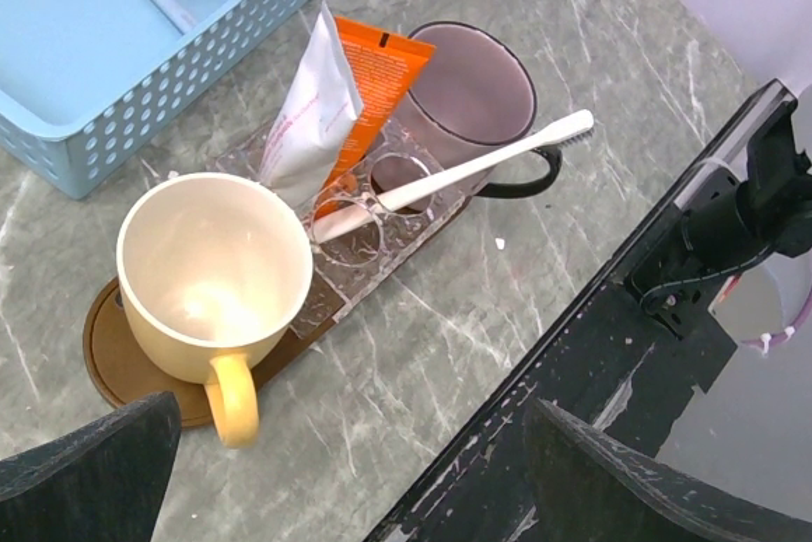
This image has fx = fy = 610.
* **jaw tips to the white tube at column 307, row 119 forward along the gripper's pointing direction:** 15.3 cm.
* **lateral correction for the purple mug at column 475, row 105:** Right.
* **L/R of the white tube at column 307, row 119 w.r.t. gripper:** Left.
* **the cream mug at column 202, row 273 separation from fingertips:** 20.9 cm.
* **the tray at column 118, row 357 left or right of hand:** Left.
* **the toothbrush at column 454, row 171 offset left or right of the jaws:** 4.7 cm to the right.
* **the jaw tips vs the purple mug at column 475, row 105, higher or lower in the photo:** Lower.
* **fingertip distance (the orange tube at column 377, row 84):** 18.5 cm.
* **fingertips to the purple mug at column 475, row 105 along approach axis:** 29.5 cm.
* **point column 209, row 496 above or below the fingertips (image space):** Below.
